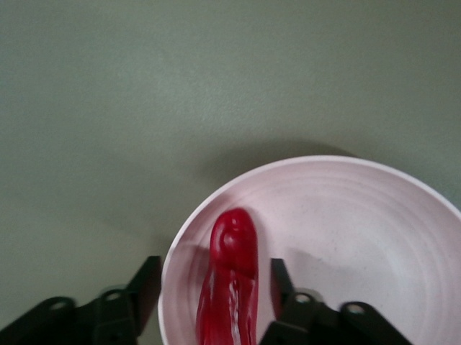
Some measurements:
Q1. If the pink plate at x=360, y=238 swapped spots with whatever lies at the centre of the frame, would the centre item head right or left? Answer in JSON.
A1. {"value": "right"}

Q2. Is it true that the part of the pink plate at x=360, y=238 is anywhere but the left half of the image? Answer in JSON.
A2. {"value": "yes"}

